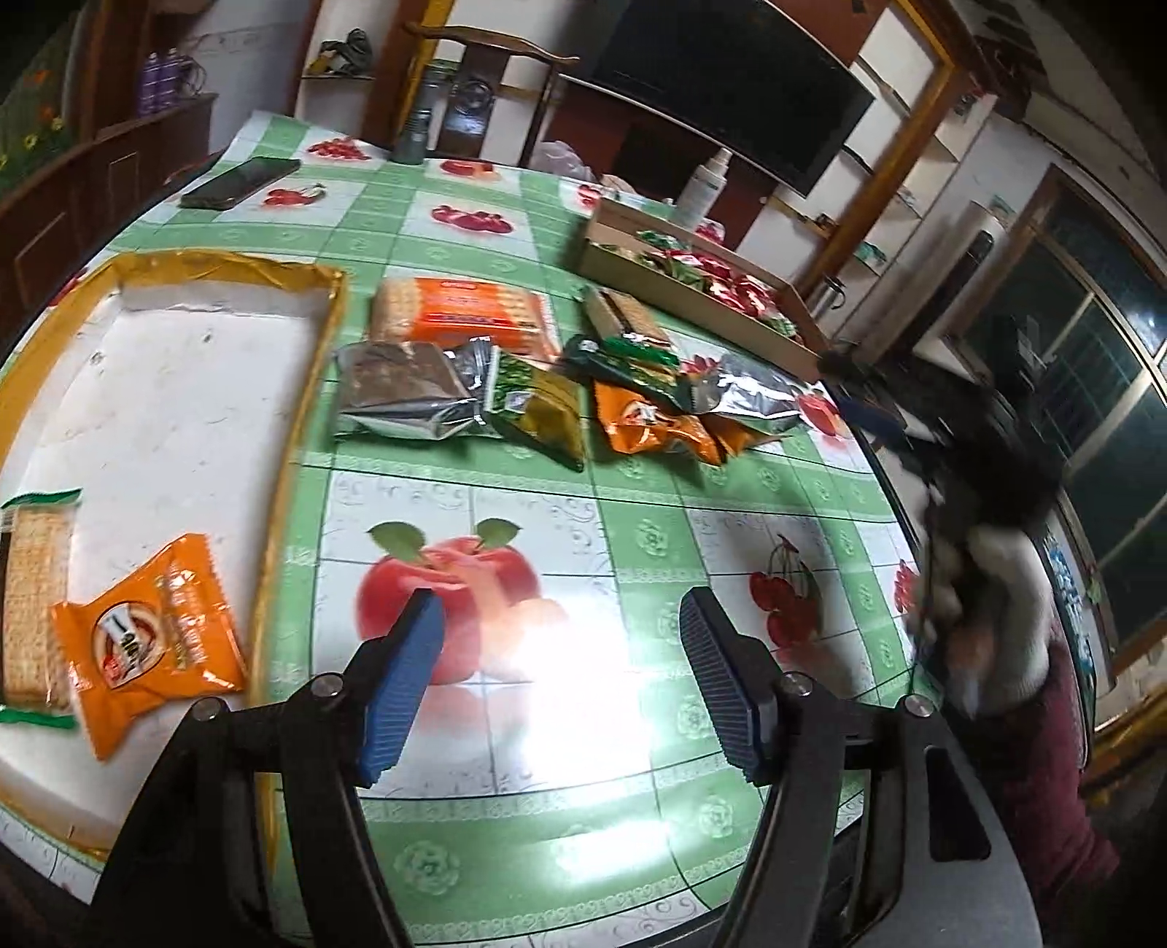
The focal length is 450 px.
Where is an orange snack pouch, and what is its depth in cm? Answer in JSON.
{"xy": [634, 423], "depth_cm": 26.9}
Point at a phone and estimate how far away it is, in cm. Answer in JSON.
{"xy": [241, 182], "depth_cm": 31.1}
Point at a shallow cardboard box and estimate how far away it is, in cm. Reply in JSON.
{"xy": [613, 222], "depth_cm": 52.1}
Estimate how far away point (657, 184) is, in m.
1.516
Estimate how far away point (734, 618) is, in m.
0.224
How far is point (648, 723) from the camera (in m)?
0.174
